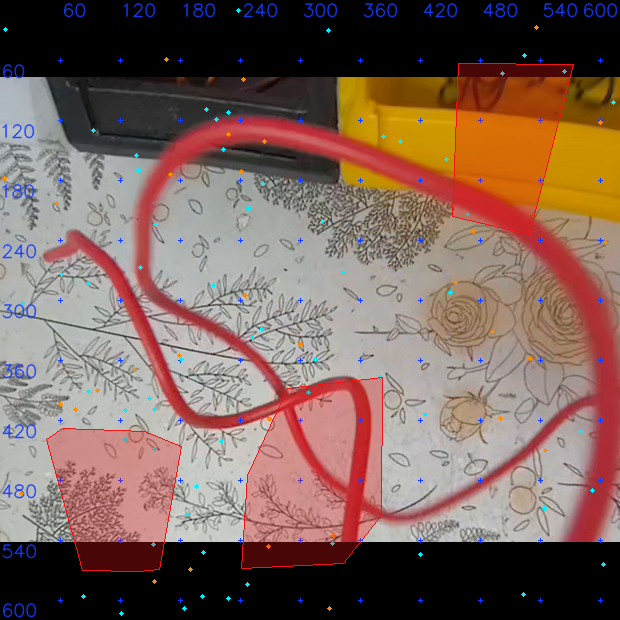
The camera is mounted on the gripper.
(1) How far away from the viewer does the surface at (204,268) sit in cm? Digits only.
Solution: 28.5
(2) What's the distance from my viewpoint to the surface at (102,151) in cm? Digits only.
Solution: 27.2
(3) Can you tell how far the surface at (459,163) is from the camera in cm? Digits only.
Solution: 22.5
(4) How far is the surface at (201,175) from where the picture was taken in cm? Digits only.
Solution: 29.6
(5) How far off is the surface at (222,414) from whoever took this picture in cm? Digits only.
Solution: 26.7
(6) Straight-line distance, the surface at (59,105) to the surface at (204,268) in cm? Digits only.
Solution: 8.2
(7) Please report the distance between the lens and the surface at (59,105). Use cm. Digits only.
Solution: 26.3
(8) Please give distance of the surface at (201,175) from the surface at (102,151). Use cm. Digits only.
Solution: 4.4
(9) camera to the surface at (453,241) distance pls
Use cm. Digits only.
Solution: 26.0
